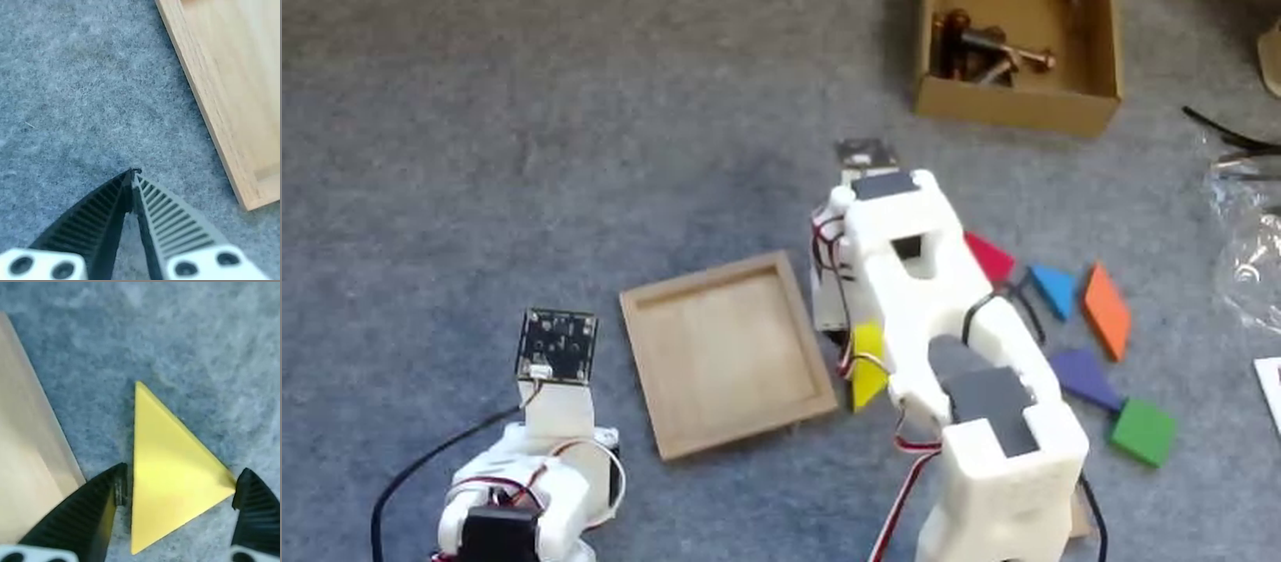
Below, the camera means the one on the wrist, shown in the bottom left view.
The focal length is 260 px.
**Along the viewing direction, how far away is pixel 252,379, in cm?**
It's 10.3 cm away.

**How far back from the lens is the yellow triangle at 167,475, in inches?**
It's roughly 4.5 in from the lens.

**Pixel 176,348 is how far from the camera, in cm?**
Estimated at 9.8 cm.

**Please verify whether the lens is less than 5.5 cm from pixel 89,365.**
No.

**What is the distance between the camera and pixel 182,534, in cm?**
14.6 cm.

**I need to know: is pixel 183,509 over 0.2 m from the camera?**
No.

